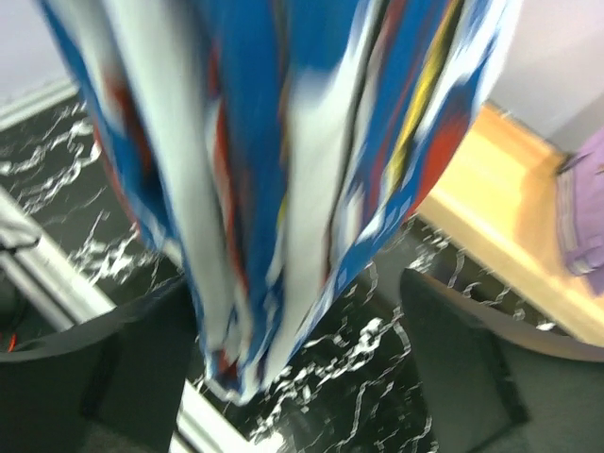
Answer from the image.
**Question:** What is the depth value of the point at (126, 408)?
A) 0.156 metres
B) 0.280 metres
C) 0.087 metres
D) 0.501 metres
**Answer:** C

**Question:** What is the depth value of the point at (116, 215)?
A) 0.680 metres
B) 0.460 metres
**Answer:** B

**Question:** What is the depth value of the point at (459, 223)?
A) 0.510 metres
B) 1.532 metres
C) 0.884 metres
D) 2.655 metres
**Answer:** A

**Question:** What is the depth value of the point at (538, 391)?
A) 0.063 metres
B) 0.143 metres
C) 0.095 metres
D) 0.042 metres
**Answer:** A

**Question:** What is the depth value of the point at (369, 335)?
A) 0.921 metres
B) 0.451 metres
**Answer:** B

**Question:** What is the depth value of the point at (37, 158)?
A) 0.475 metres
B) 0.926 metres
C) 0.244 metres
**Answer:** A

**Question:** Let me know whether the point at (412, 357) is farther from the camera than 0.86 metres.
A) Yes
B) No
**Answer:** B

